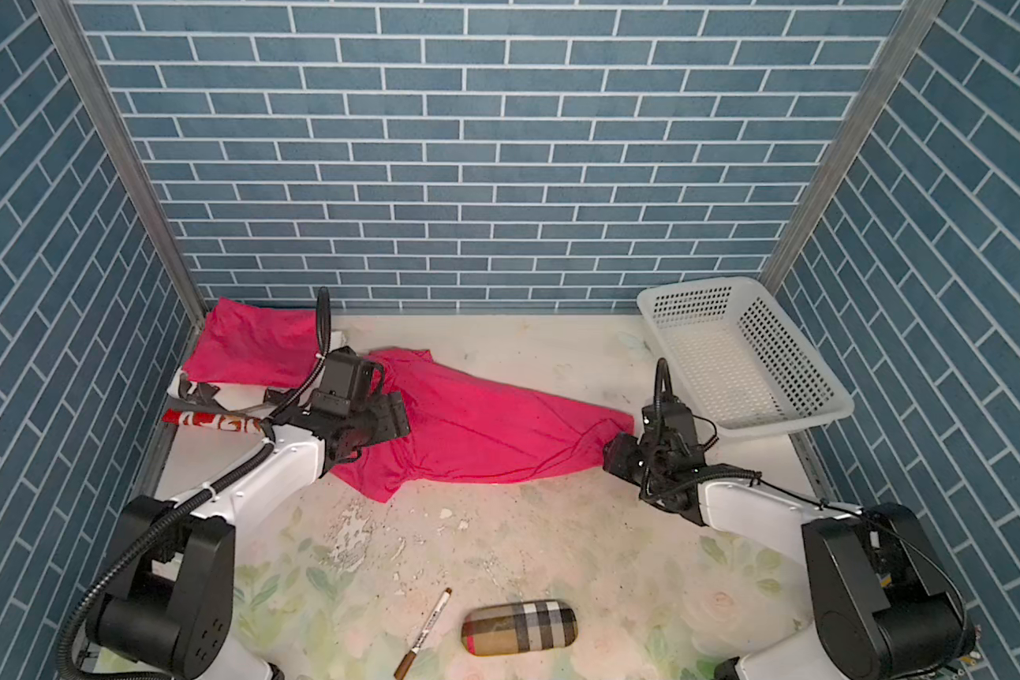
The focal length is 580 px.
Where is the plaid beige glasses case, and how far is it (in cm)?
(512, 627), 80.1 cm
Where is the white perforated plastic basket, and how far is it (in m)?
(754, 361), 1.149 m
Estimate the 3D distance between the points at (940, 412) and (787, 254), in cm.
45.4
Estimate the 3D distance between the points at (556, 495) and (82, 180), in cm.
89.5
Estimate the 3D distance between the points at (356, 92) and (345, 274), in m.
0.383
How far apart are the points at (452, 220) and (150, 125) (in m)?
0.526
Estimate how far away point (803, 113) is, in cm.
94.4
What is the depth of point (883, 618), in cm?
45.7
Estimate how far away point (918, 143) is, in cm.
83.7
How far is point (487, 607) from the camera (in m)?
0.847
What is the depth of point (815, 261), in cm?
107.5
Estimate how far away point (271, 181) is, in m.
1.030
